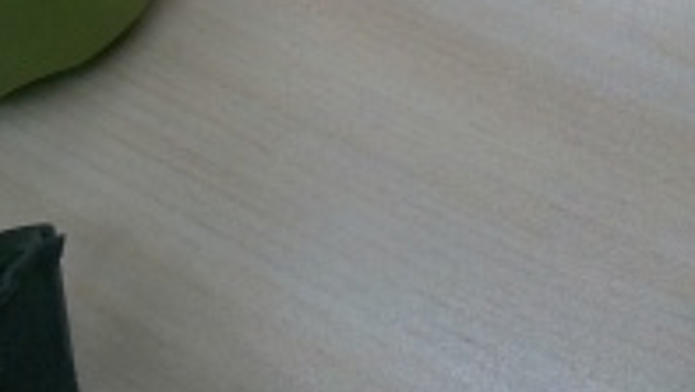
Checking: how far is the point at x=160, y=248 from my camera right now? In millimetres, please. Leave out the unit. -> 107
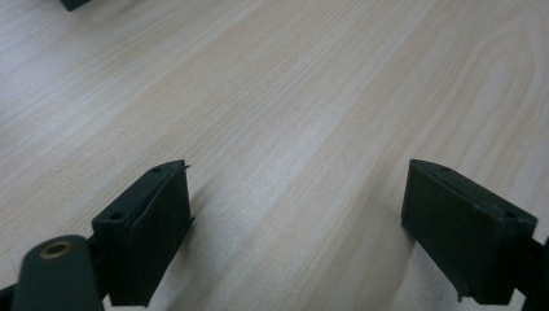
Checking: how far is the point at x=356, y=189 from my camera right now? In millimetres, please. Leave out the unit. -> 110
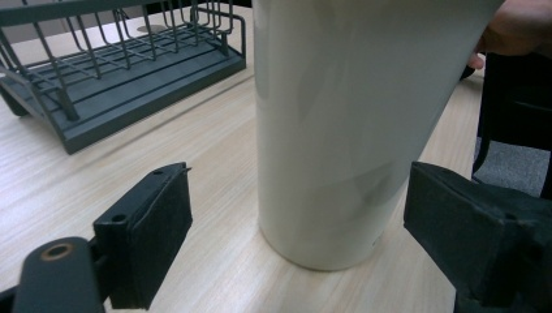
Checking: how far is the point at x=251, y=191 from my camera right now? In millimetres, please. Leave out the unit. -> 204
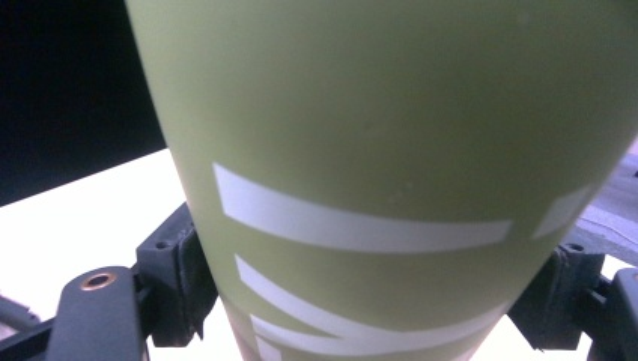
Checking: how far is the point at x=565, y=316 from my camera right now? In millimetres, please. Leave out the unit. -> 69
